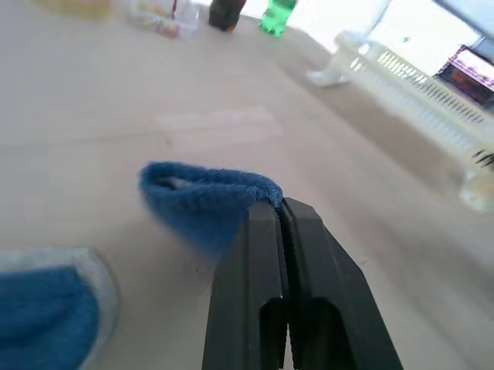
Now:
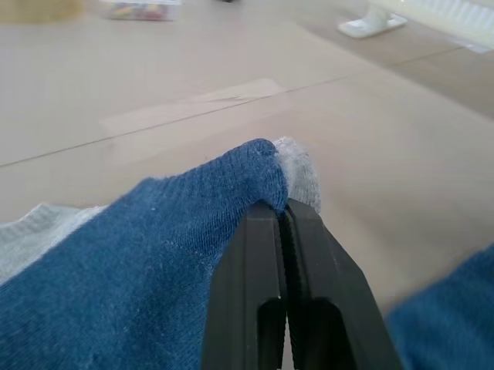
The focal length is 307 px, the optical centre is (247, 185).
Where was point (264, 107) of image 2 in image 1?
[262, 129]
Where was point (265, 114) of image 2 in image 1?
[263, 134]
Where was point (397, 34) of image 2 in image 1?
[344, 90]
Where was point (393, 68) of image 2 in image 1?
[342, 116]
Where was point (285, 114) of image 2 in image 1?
[276, 137]
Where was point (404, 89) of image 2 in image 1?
[349, 133]
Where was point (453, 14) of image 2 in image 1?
[386, 91]
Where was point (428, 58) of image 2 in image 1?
[364, 114]
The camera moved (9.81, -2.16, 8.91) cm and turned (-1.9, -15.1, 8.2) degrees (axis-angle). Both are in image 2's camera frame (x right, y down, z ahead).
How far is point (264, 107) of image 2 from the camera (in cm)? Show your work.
Match in image 1: (262, 129)
Lens distortion: small
Corrected for the turn = (262, 129) rotated by (1.9, 15.1, -8.2) degrees = (337, 108)
Parallax in x = 337 - 264 = 73 px
Pixels from centre = 337 - 247 = 90 px
Depth = (focal length * move right - pixels from centre * move ahead) / parallax = (307 * 9.81 - 90 * 8.91) / 73 = (3011.67 - 801.9) / 73 = 2209.77 / 73 = 30.3 cm
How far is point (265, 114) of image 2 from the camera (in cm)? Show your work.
Match in image 1: (263, 134)
Lens distortion: small
Corrected for the turn = (263, 134) rotated by (1.9, 15.1, -8.2) degrees = (339, 113)
Parallax in x = 339 - 265 = 74 px
Pixels from centre = 339 - 247 = 92 px
Depth = (focal length * move right - pixels from centre * move ahead) / parallax = (307 * 9.81 - 92 * 8.91) / 74 = (3011.67 - 819.72) / 74 = 2191.95 / 74 = 29.6 cm
